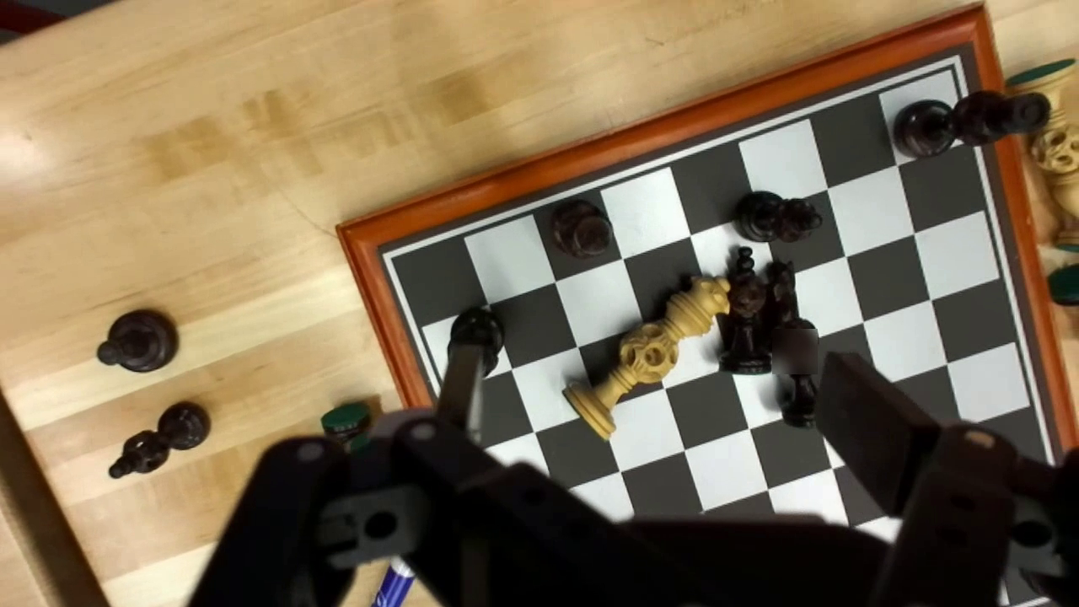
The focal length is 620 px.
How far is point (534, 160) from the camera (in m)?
0.338
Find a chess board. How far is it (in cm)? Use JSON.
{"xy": [920, 287], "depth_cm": 34.9}
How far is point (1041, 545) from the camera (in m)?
0.111
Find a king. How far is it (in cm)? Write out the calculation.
Location: (650, 342)
Edge pixels: (583, 417), (722, 278)
Size in the image = sqrt((722 - 583)**2 + (417 - 278)**2) = 197 px
Real size ~ 10.4 cm
Distance = focal length * real size / size in the image = 620 * 10.4 / 197 = 32.7 cm
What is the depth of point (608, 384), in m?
0.330
